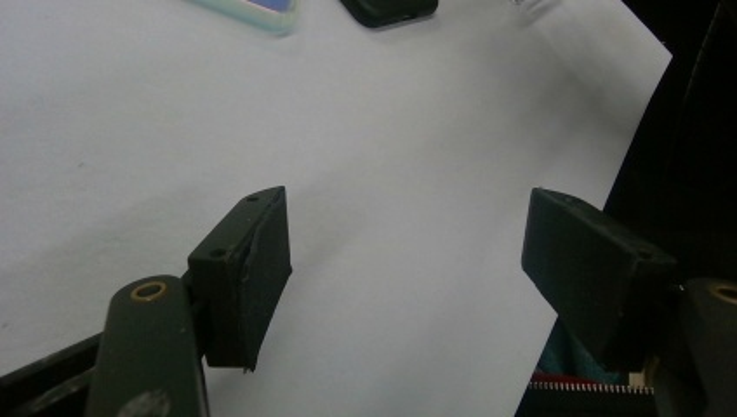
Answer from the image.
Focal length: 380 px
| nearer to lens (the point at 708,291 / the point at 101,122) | point at 708,291 |
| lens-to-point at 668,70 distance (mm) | 466 |
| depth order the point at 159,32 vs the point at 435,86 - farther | point at 435,86 |
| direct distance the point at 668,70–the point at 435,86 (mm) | 415 |
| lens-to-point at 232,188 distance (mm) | 150 |
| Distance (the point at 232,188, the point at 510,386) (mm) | 148 |
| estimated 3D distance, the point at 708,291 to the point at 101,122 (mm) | 180 |
